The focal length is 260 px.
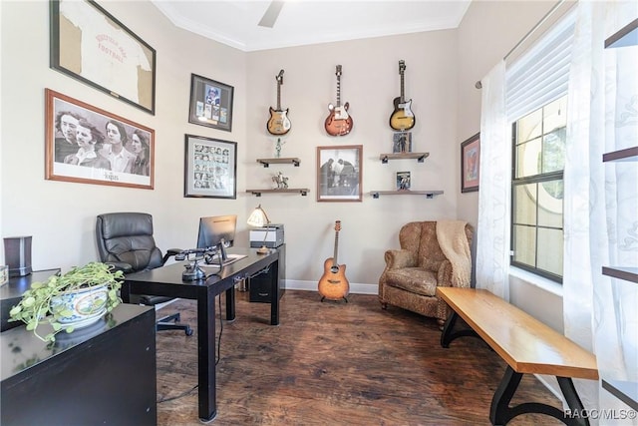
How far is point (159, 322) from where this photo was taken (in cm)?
218

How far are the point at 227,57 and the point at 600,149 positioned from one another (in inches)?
149

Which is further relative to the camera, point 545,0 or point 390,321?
point 390,321

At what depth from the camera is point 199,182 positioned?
319 cm

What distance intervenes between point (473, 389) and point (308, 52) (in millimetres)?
3855

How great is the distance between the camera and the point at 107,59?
7.34 ft

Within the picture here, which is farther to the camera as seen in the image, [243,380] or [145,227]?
[145,227]

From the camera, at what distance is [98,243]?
2.01 metres

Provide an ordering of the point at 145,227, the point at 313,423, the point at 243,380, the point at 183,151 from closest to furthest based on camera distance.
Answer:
the point at 313,423 < the point at 243,380 < the point at 145,227 < the point at 183,151

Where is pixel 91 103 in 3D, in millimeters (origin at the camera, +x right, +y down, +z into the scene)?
(-1855, -893, 2113)

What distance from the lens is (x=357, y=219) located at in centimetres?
337

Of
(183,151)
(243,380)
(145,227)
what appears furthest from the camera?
(183,151)

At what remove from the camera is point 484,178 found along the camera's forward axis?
2.18 m

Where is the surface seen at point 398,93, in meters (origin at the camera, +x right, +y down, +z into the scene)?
(0.99, -1.50, 3.25)

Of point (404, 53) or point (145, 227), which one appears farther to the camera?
point (404, 53)

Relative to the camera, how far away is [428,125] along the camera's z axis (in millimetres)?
3195

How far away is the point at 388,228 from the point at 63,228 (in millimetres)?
3111

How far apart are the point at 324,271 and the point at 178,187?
1.98m

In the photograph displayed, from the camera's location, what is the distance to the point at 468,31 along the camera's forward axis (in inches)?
110

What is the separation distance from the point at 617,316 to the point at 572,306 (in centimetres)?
29

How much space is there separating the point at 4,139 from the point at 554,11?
3388 millimetres

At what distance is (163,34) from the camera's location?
9.31 feet

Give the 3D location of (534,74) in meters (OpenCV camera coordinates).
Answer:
(1.48, -0.95, 1.78)
